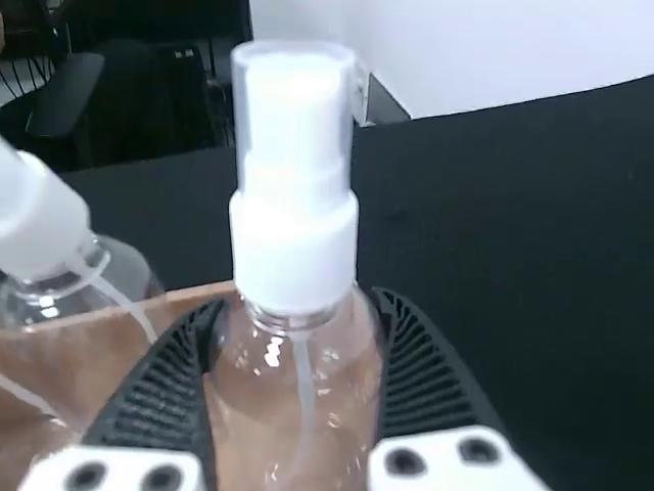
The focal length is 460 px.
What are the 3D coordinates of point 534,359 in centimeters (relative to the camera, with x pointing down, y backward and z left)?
(5.5, -21.1, -9.7)

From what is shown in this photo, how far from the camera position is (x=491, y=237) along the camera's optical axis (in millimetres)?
276

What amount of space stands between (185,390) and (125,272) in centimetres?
5.1

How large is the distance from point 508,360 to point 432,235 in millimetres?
90

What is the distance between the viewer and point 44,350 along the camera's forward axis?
126 millimetres

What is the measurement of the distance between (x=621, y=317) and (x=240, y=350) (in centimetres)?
20.5

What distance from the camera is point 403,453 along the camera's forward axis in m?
0.077

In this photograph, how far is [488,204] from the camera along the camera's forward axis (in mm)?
299

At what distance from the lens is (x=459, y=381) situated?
93mm

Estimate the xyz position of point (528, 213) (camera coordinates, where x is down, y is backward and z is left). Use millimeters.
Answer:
(-16, -290, -130)

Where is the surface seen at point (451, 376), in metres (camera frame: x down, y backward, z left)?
(0.028, -0.094, -0.026)

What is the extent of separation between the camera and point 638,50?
0.483 metres

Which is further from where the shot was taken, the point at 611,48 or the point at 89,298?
the point at 611,48

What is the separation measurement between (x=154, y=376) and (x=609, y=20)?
1.980 ft

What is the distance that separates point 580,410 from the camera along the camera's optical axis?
192mm

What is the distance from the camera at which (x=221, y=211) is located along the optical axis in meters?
0.307

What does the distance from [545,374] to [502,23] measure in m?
0.631

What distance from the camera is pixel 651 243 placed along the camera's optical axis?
10.49 inches

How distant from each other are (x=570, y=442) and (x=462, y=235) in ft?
0.414

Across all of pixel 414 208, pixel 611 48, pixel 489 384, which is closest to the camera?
pixel 489 384

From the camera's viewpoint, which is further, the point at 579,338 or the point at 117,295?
the point at 579,338

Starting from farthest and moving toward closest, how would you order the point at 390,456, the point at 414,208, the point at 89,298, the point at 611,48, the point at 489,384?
the point at 611,48, the point at 414,208, the point at 489,384, the point at 89,298, the point at 390,456

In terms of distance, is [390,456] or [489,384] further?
[489,384]
